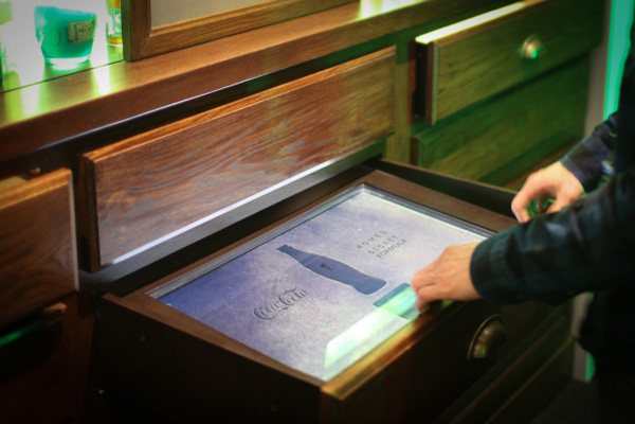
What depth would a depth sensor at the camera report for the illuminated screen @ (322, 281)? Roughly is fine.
In camera coordinates, the illuminated screen @ (322, 281) has a depth of 210 cm.
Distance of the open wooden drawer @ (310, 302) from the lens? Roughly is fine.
From the viewpoint of this photo, the open wooden drawer @ (310, 302) is 204 cm away.
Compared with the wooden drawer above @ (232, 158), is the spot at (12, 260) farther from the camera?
nope
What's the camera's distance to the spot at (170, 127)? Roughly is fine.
The camera is separated from the spot at (170, 127) by 198 cm.
